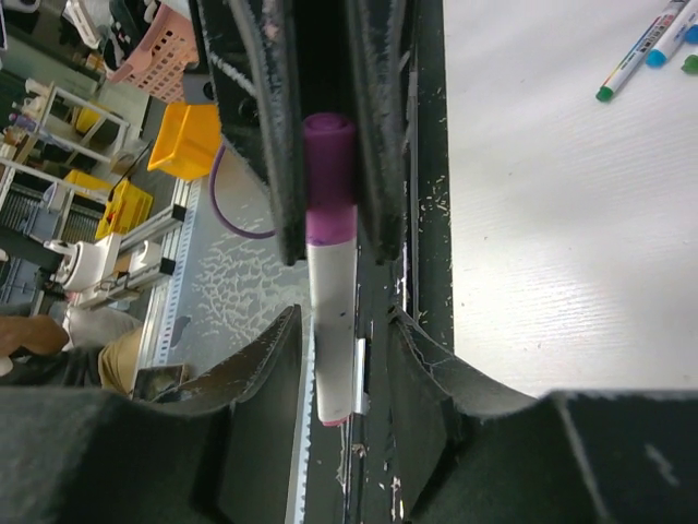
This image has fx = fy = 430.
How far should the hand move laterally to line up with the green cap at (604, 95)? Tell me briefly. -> From here, 197 mm right.
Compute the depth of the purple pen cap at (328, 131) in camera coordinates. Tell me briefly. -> Looks like 86 mm.
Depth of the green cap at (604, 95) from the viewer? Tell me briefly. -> Roughly 320 mm.
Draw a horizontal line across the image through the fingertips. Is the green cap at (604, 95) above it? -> Yes.
